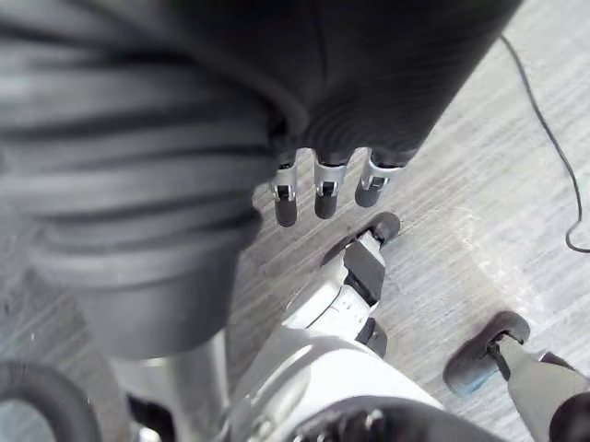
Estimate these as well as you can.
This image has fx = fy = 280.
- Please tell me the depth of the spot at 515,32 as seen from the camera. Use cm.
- 53.0 centimetres.
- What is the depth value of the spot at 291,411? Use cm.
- 10.0 centimetres.
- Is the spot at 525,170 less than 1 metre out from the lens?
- Yes.
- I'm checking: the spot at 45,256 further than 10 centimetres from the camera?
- No.
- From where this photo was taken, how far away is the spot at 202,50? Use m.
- 0.042 metres.
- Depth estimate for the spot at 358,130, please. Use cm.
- 8.8 centimetres.
